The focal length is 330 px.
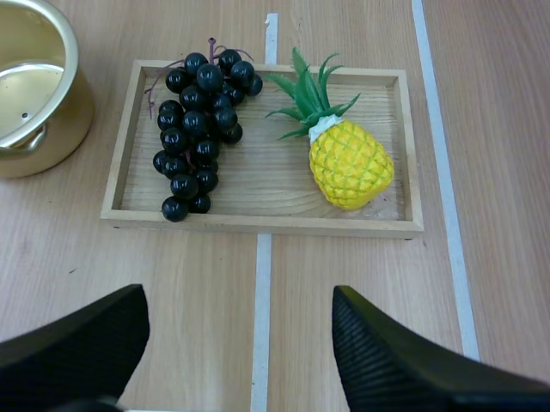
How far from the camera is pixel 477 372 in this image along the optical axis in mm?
60

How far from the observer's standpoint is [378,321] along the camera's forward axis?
0.09m

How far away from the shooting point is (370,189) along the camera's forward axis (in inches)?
9.55

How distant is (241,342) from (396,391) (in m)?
0.21

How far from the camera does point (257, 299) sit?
273 mm

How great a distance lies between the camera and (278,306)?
271mm

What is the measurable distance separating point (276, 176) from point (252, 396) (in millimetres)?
179

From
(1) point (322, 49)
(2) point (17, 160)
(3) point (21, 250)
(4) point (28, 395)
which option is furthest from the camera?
(1) point (322, 49)

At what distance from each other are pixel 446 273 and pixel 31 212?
36.7 centimetres

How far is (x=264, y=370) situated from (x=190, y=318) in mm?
71

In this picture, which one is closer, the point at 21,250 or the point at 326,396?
the point at 326,396

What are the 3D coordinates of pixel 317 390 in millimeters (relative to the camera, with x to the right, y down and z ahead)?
(29, 138, 252)

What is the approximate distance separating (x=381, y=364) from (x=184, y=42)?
375 millimetres

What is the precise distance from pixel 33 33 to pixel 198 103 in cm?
17.9

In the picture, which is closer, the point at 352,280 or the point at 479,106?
the point at 352,280

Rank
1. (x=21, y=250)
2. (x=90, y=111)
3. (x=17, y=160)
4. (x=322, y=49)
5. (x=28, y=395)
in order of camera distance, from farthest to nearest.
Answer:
(x=322, y=49)
(x=90, y=111)
(x=21, y=250)
(x=17, y=160)
(x=28, y=395)

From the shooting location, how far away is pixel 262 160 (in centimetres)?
30.3

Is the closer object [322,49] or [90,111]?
[90,111]

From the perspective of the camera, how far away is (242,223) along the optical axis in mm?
270

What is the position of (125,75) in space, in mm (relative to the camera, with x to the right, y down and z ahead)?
(-158, -139, 341)

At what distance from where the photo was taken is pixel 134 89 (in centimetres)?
30.8

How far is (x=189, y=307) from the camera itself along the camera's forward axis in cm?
27.0

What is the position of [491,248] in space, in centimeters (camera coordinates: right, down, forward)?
(18.5, 3.5, 28.8)
